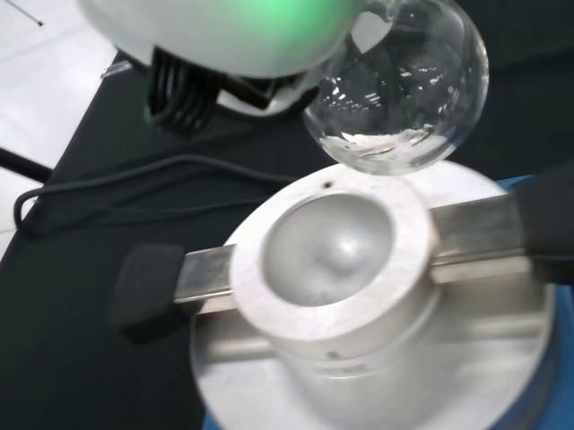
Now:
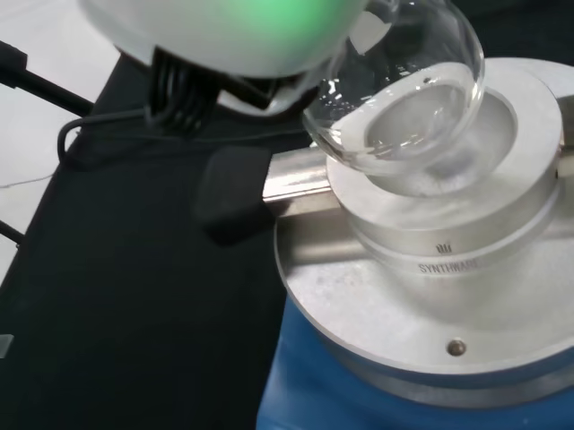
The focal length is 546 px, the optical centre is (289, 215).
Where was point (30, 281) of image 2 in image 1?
out of view
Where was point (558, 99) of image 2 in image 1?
[431, 210]
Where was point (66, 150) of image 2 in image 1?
[22, 219]
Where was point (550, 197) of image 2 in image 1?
[430, 302]
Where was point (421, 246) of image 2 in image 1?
[313, 353]
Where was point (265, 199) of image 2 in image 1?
[176, 301]
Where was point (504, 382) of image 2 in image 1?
out of view
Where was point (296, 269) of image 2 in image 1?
[209, 367]
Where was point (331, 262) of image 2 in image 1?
[241, 361]
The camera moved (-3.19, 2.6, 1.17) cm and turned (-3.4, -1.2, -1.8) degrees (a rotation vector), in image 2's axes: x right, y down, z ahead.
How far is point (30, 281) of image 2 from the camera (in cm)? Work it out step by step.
Same point in image 1: out of view, so can't triangulate
Depth by eye ≈ 41.3 cm
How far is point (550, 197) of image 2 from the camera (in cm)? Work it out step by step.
Same point in image 1: (430, 302)
Lens distortion: small
With the camera's turn undone = (430, 302) rotated by (3.4, 1.2, 1.8) degrees = (439, 274)
Parallax in x = 439 − 550 = -111 px
Pixels from centre = 439 − 289 = 150 px
Depth = (focal length × move right − pixels from centre × move ahead) ÷ parallax = (546 × (-3.19) − 150 × 1.17) ÷ (-111) = (-1741.74 − 175.5) ÷ (-111) = -1917.24 ÷ (-111) = 17.3 cm
